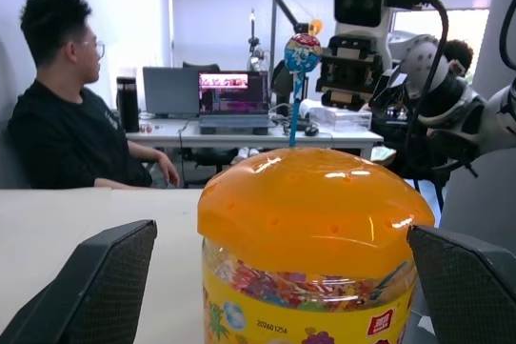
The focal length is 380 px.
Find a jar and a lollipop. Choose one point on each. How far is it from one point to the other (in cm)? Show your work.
Jar: pixel (310, 275), depth: about 18.6 cm
Lollipop: pixel (302, 51), depth: about 26.3 cm
Difference in the image plane: about 14.4 cm
Depth difference = 26.3 - 18.6 = 7.7 cm
Distance = sqrt(difference in the image plane^2 + depth difference^2) = sqrt(14.4^2 + 7.7^2) = 16.3 cm
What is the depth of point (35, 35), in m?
1.048
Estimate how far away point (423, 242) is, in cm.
9.5
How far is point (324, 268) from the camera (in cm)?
18.1
